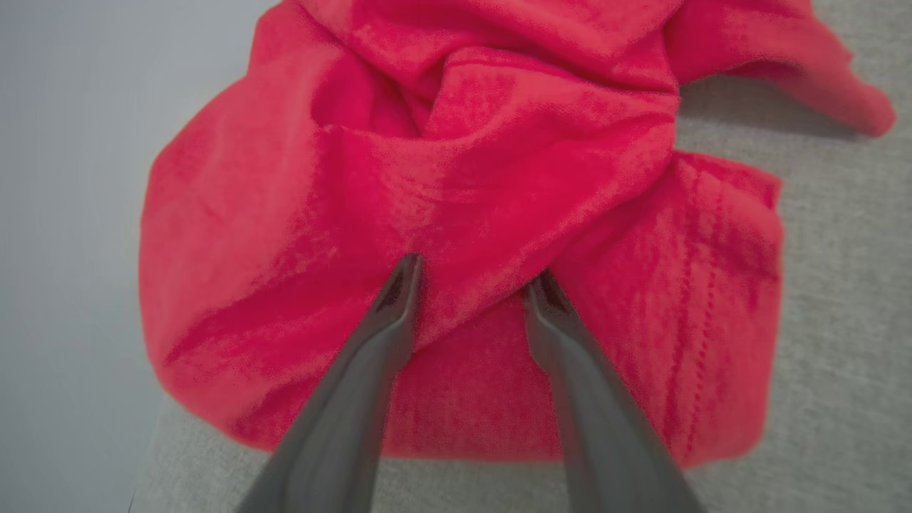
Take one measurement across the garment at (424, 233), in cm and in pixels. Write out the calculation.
True size ≈ 17.6 cm
Edges: (141, 233), (781, 233)
Size in pixels = 781 − 141 = 640 px
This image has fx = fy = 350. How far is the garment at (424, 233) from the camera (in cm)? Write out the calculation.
Depth = focal length × true size ÷ size in pixels = 350 × 17.6 ÷ 640 = 9.6 cm
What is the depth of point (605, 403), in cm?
6.2
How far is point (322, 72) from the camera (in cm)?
9.7
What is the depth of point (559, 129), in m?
0.081
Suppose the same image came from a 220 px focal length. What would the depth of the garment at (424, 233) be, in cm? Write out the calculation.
Depth = focal length × true size ÷ size in pixels = 220 × 17.6 ÷ 640 = 6.1 cm
